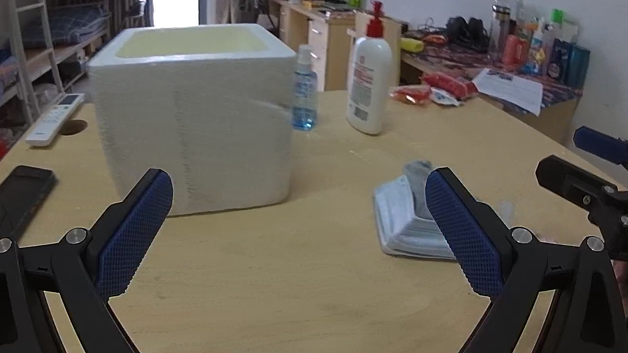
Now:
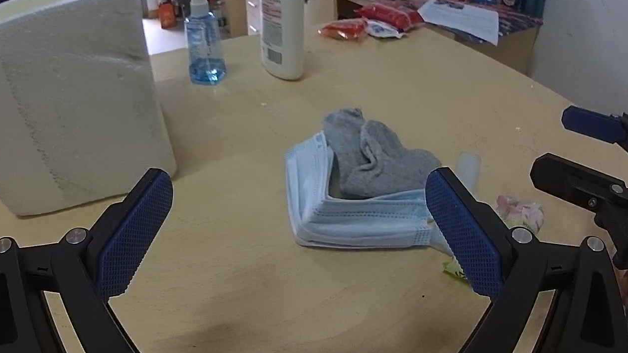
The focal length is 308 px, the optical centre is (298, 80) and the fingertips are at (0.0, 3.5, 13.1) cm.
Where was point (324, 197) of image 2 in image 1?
[414, 217]
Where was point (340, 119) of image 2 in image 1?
[416, 168]
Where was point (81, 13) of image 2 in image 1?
[255, 67]
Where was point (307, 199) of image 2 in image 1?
[395, 220]
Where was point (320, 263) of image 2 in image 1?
[399, 266]
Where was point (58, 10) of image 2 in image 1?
[236, 61]
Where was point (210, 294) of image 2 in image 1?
[320, 284]
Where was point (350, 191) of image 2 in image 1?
[423, 218]
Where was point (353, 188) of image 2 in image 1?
[427, 215]
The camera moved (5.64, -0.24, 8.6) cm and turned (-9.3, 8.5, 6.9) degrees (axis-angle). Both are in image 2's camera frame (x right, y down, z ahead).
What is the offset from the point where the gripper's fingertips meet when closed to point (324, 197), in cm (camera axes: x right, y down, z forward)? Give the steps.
In image 1: (414, 217)
Lens distortion: too large to triangulate
Depth by eye ≈ 16.8 cm
Right of the camera ≈ 1.5 cm
Down from the camera ≈ 6.7 cm
From the fingertips = (right, down, depth) − fingertips = (1.5, 6.7, 16.8) − (0.0, 3.5, 13.1) = (1.5, 3.2, 3.7) cm
Would closing now pinch that exact spot? no
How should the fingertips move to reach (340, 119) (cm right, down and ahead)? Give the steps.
In image 1: (416, 168)
Lens distortion: too large to triangulate
Depth by eye ≈ 27.0 cm
Right of the camera = (x − centre x) × depth / focal length = (340 − 298) × 27.0 / 308 = 3.7 cm
Down from the camera = (y − centre y) × depth / focal length = (119 − 80) × 27.0 / 308 = 3.4 cm
From the fingertips = (right, down, depth) − fingertips = (3.7, 3.4, 27.0) − (0.0, 3.5, 13.1) = (3.7, -0.1, 13.9) cm
Would closing now pinch that exact spot? no
